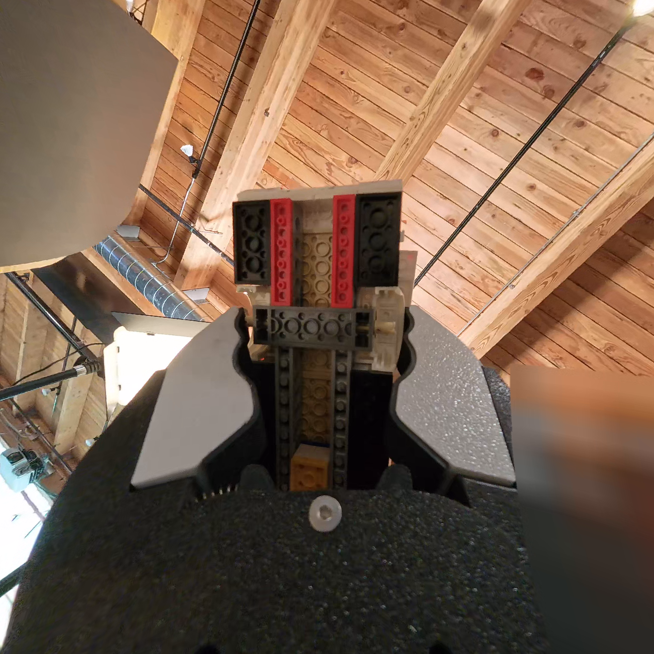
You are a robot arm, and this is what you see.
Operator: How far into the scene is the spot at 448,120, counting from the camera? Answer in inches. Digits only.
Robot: 78.4
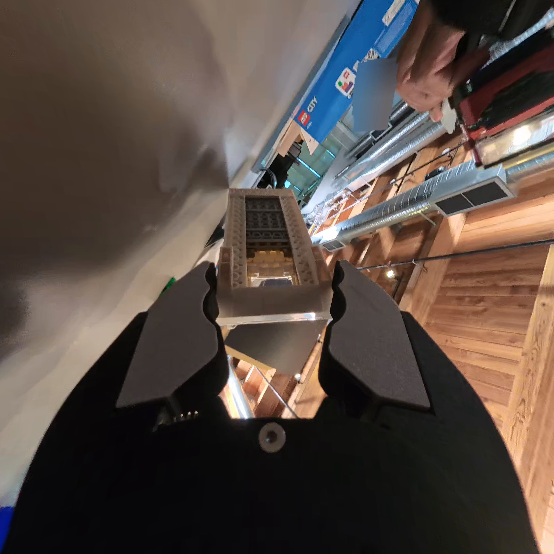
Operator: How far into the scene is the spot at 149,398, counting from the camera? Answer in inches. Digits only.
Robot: 2.4
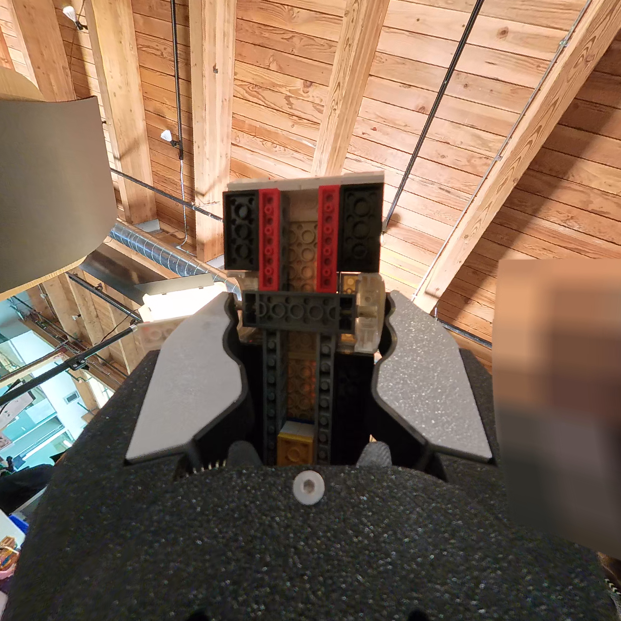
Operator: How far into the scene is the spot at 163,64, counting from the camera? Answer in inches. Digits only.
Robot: 104.7
